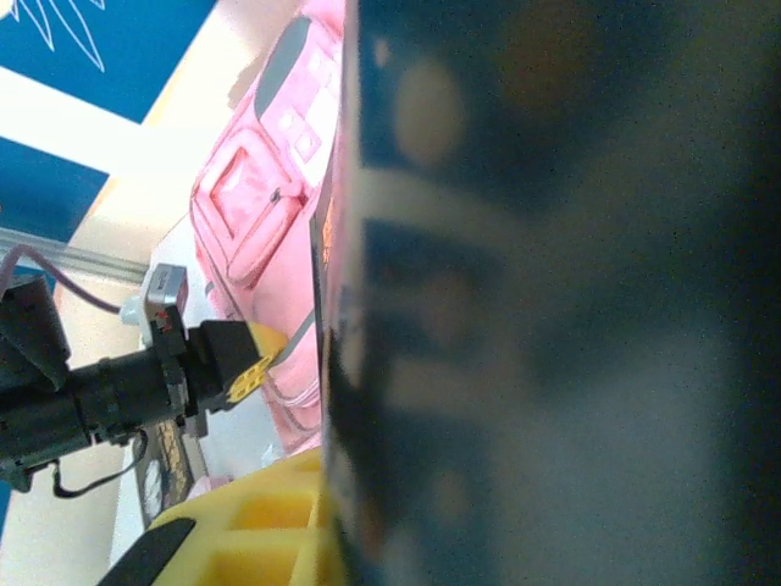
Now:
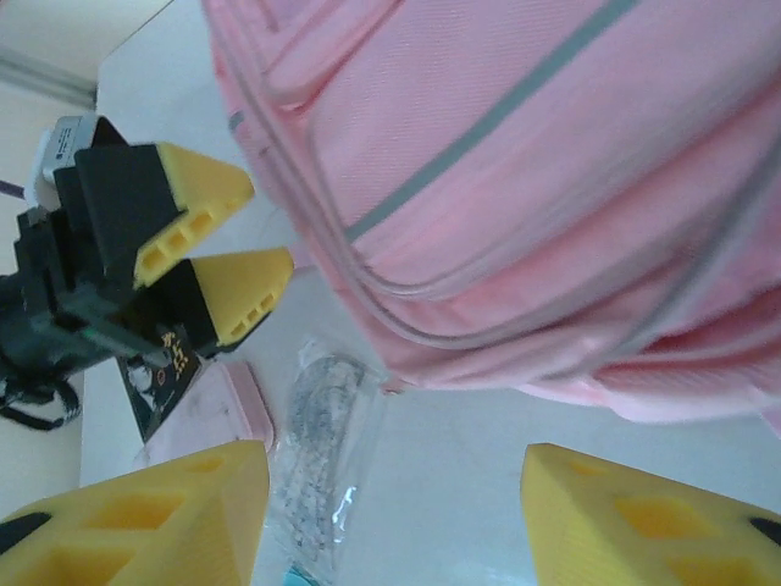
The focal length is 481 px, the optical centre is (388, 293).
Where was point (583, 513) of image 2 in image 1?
on the gripper
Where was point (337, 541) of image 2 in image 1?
out of view
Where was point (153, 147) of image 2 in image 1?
moved
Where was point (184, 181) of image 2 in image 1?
moved
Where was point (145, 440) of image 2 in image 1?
hidden
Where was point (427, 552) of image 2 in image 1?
out of view
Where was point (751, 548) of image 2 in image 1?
on the gripper
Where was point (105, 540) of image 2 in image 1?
on the gripper
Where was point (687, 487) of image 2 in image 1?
on the gripper
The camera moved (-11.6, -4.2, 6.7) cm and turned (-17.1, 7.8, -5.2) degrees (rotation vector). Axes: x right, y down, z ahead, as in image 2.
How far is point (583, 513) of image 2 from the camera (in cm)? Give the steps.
Same point in image 1: it moves with the camera, so can't triangulate
Depth by eye: about 6.6 cm
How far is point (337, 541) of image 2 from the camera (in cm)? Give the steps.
Same point in image 1: out of view, so can't triangulate
Depth by eye: about 35.6 cm
